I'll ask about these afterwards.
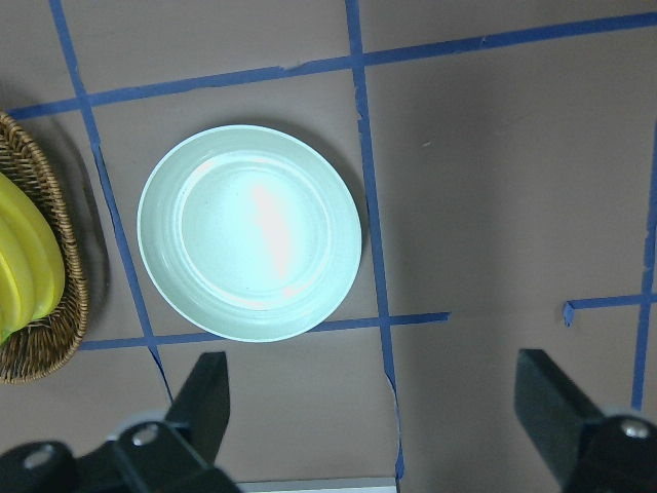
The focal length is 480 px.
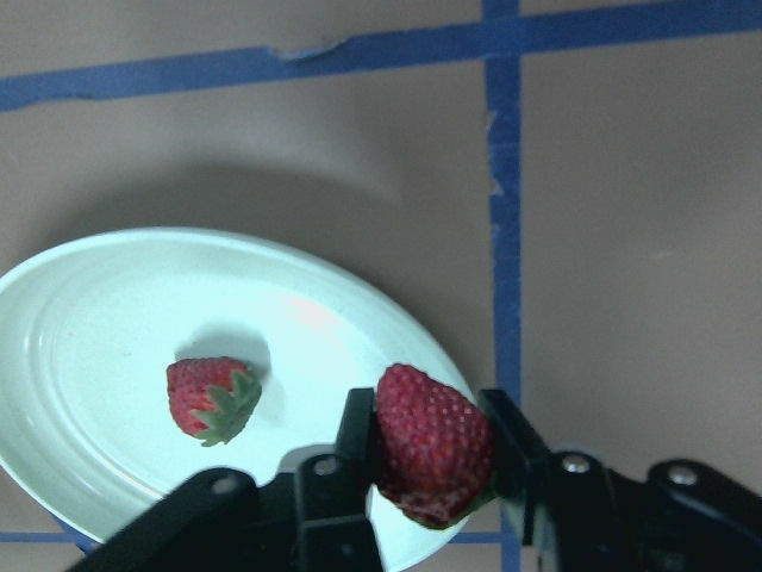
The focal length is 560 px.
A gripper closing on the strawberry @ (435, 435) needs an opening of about 0.027 metres.
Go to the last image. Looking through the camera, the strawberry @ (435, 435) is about 0.125 metres away.
